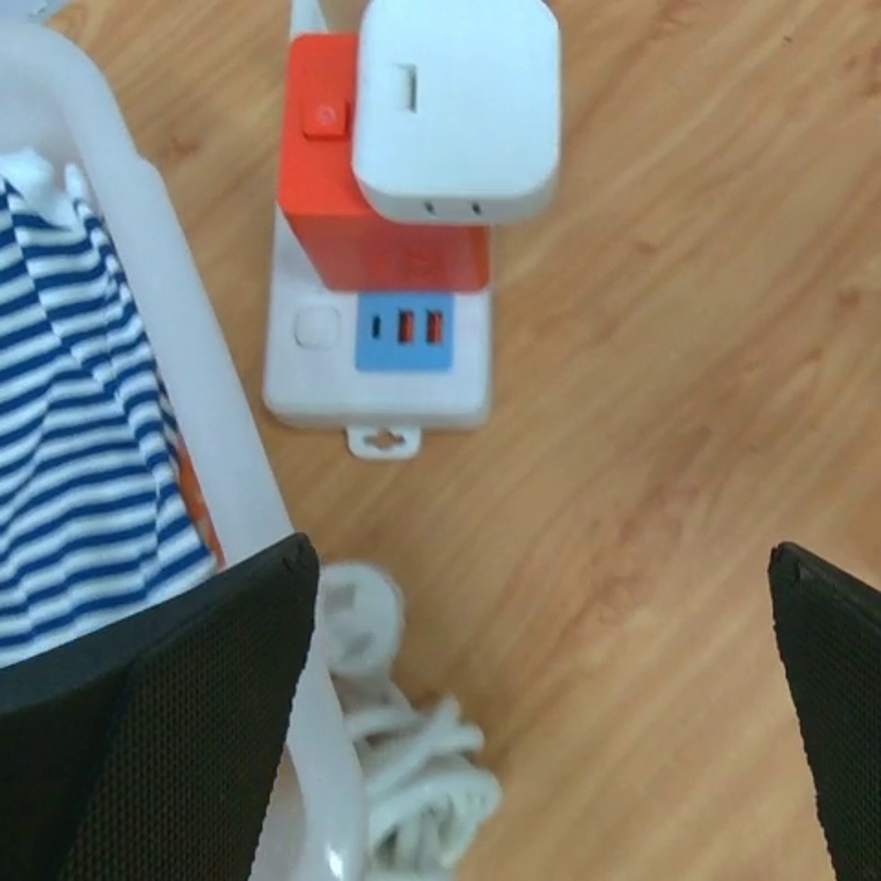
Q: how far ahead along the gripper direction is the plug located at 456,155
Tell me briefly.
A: 11.3 cm more.
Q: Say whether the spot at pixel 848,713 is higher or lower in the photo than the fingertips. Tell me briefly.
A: In the photo, the spot at pixel 848,713 appears lower than the fingertips.
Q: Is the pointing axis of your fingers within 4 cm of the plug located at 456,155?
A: Yes
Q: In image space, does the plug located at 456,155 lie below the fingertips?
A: No.
